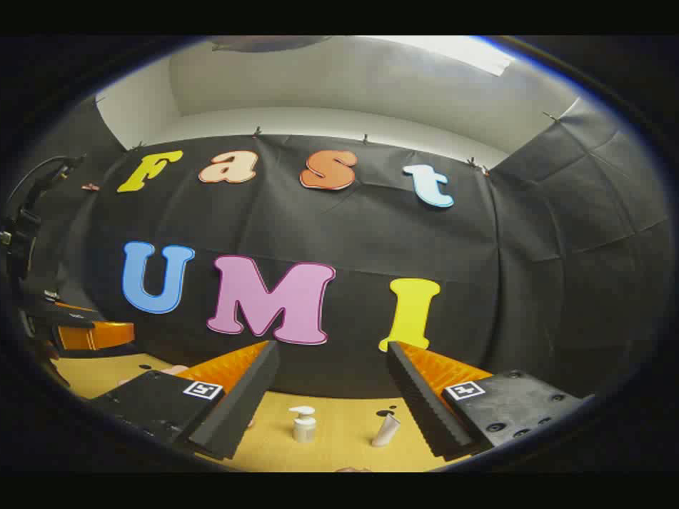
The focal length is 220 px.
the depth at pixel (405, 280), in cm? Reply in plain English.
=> The depth is 65 cm.
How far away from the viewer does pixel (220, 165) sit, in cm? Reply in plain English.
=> Close to 62 cm.
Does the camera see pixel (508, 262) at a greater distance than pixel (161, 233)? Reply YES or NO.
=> YES
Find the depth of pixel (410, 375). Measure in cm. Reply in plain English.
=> Roughly 9 cm.
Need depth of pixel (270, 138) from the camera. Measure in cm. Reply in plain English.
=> 71 cm, roughly.
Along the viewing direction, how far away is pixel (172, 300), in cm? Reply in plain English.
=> I'd say 55 cm.
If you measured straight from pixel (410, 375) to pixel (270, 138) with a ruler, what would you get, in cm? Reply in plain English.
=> ~93 cm
